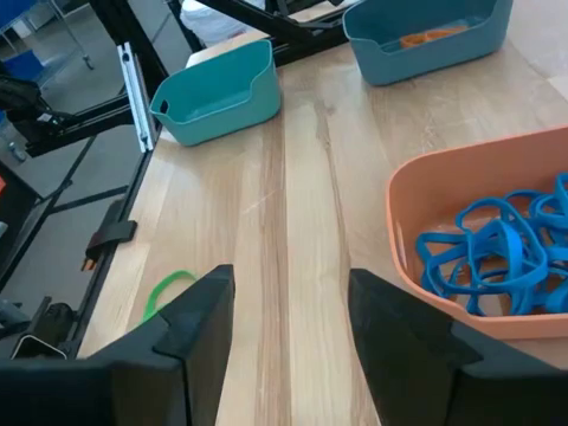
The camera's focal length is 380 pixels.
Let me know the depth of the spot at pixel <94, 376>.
about 1.3 in
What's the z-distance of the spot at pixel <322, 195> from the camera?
about 13.1 in
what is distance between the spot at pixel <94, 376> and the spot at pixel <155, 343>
about 1.1 in
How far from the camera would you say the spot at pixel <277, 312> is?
about 10.5 in
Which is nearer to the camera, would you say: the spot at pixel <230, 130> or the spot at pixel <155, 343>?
the spot at pixel <155, 343>
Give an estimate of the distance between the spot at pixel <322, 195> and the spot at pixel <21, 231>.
about 89.6 in
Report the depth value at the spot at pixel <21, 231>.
about 80.3 in
